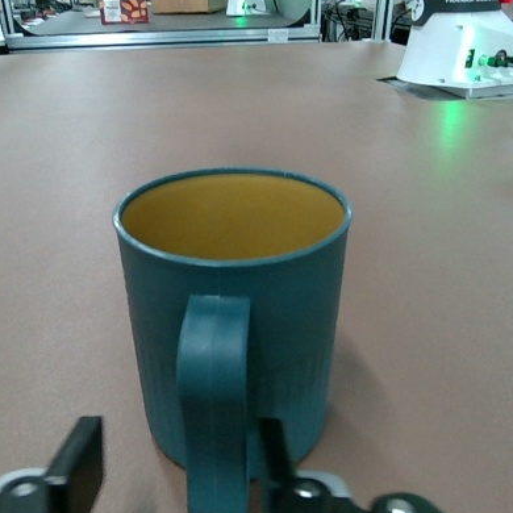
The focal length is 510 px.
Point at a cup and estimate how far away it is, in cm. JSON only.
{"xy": [258, 362], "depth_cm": 15.6}
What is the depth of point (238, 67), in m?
1.07
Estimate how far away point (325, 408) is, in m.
0.20
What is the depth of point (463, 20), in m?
0.74
